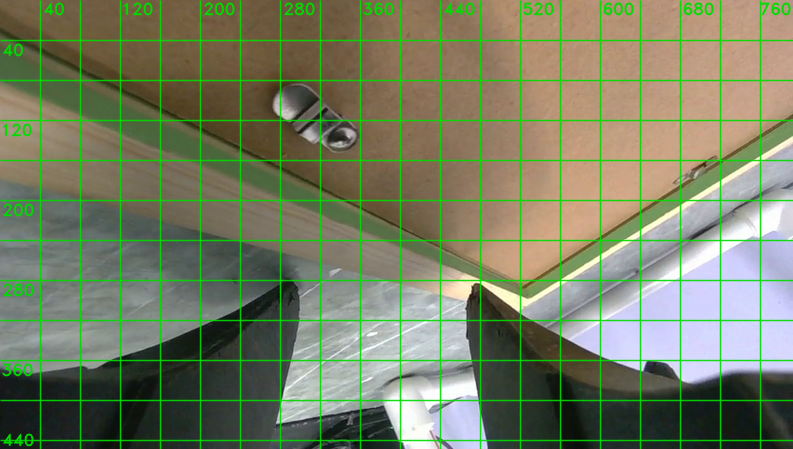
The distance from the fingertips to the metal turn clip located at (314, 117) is 83 mm.
